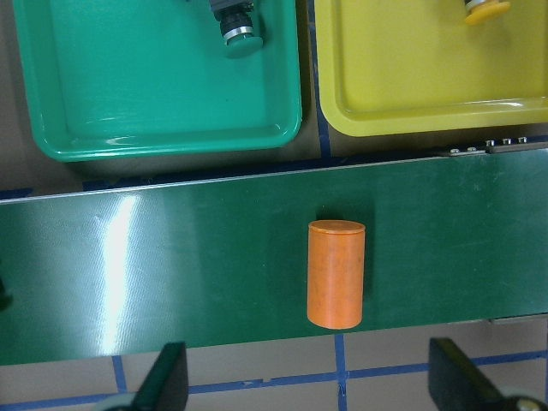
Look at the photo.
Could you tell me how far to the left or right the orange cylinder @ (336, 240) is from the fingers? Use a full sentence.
Relative to the jaws, the side-to-side position of the orange cylinder @ (336, 240) is 3.4 cm to the right.
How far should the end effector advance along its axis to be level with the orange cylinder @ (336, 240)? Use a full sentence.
Along where the gripper points, the separation between its tips and the orange cylinder @ (336, 240) is 15.0 cm.
